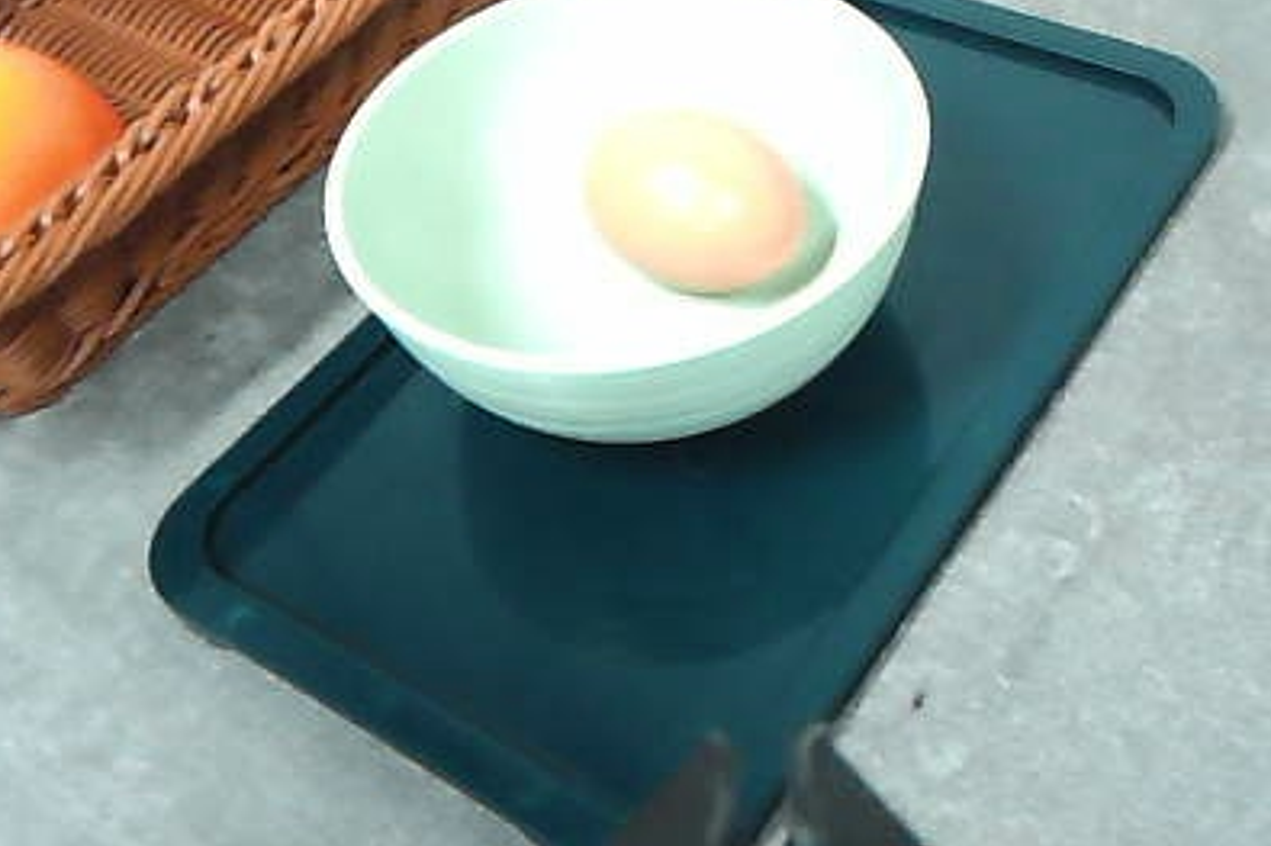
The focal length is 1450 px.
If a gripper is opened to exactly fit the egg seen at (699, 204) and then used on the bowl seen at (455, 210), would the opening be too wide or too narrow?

Too narrow

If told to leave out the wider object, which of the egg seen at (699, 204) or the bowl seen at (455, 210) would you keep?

The egg

